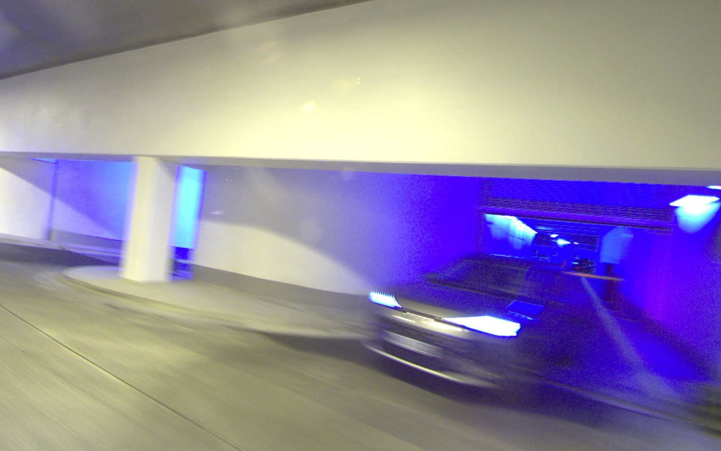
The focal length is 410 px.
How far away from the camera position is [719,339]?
5748 mm

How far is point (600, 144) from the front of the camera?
3.96 m

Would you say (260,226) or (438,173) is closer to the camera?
(438,173)

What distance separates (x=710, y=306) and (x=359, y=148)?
19.2ft

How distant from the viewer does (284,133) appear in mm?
5953

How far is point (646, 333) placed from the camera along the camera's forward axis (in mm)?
9641

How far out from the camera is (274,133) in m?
6.03

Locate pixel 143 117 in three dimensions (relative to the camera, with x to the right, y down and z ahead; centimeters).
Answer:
(-411, -196, 777)

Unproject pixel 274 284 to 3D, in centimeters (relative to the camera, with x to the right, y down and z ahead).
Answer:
(-169, 110, 794)

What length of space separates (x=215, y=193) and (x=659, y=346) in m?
9.75

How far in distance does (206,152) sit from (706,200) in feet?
28.0

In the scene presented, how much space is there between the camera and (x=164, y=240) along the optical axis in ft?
26.0

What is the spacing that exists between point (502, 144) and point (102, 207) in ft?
43.3

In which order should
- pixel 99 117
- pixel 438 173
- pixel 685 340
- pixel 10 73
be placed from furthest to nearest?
pixel 10 73 → pixel 99 117 → pixel 685 340 → pixel 438 173

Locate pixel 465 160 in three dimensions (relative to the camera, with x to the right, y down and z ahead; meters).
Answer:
(1.17, -0.69, 4.59)

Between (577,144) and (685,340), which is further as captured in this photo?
(685,340)

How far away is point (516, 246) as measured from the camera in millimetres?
21830

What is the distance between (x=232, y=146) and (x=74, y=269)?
559 cm

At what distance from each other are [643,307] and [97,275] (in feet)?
44.1

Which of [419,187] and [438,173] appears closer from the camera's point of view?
[438,173]

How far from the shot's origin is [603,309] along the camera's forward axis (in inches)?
526

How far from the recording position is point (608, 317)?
11.7m

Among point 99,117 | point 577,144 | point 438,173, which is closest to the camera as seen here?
point 577,144
